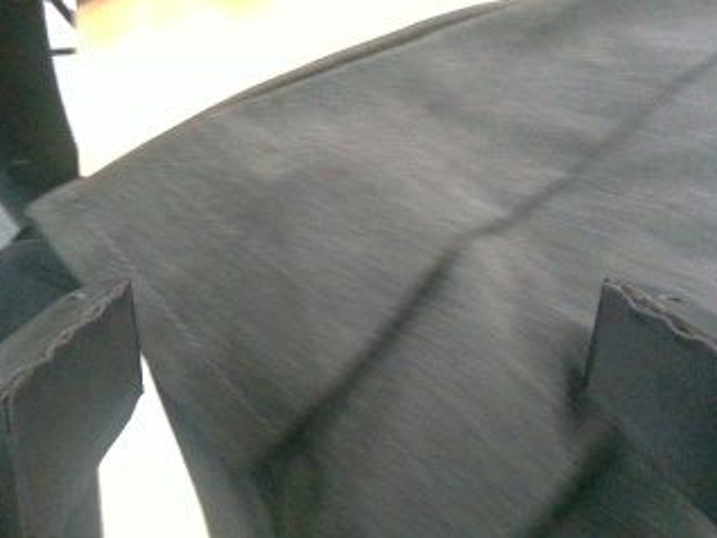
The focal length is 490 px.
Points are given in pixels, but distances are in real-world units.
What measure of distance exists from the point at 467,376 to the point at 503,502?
0.02 metres

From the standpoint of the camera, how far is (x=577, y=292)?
0.394 ft

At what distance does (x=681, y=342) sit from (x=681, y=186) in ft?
0.28

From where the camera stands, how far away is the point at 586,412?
0.332ft

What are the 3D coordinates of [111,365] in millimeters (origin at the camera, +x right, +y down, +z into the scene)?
(-41, 16, 78)

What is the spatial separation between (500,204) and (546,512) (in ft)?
0.26

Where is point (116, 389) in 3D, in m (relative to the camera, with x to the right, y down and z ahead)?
(-0.041, 0.020, 0.080)

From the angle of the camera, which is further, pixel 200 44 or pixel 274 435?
pixel 200 44

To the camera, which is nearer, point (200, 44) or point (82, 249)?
point (82, 249)

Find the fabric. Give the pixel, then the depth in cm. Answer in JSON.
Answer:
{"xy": [383, 211], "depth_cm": 14.3}

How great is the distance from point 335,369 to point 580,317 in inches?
2.21

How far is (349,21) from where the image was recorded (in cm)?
19.3

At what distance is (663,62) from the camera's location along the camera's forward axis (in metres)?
0.18

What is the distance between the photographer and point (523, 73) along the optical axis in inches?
6.97

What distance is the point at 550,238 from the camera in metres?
0.13

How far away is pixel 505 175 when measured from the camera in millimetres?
152

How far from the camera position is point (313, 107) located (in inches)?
6.76

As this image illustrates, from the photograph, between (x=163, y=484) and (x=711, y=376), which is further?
(x=163, y=484)
